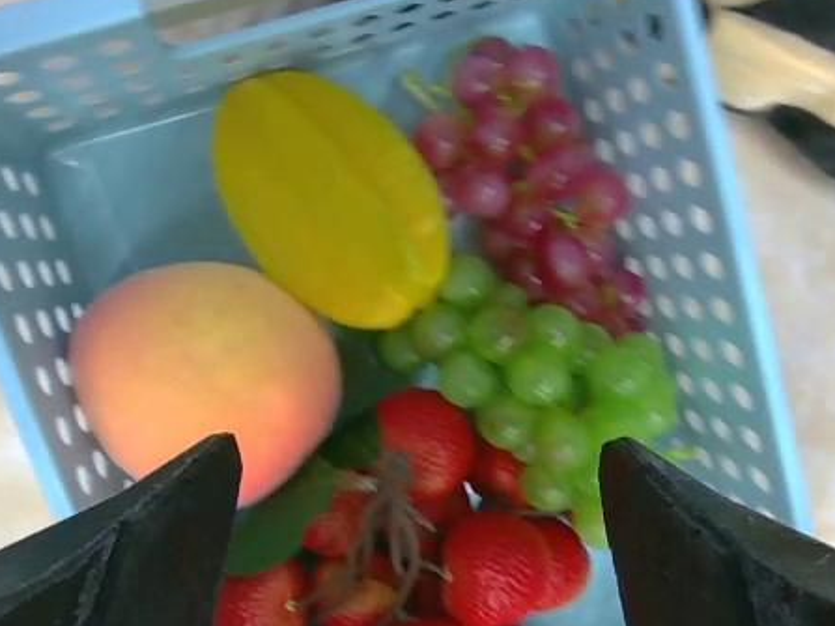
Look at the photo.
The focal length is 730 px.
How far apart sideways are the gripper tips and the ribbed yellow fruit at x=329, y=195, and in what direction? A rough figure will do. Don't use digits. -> left by three centimetres
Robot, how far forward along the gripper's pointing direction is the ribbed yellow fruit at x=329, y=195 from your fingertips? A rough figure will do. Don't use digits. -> ten centimetres
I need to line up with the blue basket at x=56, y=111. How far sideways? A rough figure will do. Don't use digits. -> left by eleven centimetres
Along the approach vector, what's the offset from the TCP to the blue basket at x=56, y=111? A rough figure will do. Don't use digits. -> twelve centimetres
